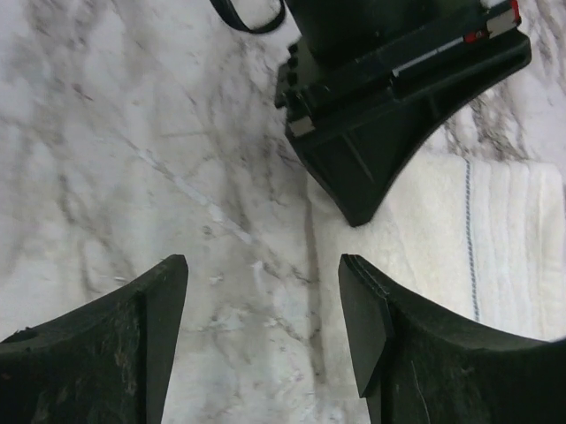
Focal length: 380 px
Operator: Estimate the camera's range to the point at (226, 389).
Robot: 8.5 inches
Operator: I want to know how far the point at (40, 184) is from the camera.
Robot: 8.5 inches
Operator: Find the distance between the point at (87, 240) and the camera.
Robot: 8.5 inches
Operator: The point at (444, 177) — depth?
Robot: 11.1 inches
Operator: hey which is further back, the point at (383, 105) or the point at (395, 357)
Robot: The point at (383, 105)
